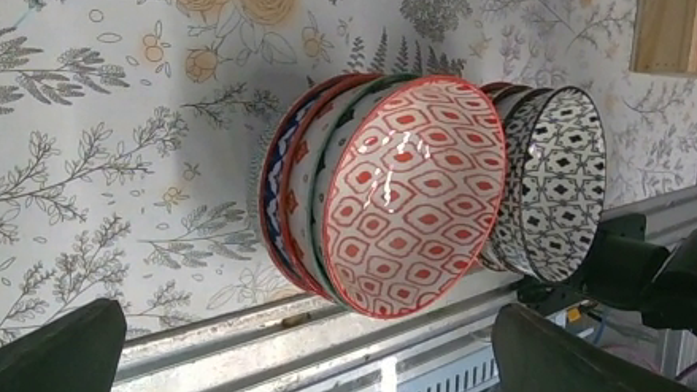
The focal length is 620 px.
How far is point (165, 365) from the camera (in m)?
0.34
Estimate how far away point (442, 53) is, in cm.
43.0
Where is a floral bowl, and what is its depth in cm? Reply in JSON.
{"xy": [415, 181], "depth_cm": 34.0}
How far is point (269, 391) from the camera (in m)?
0.39
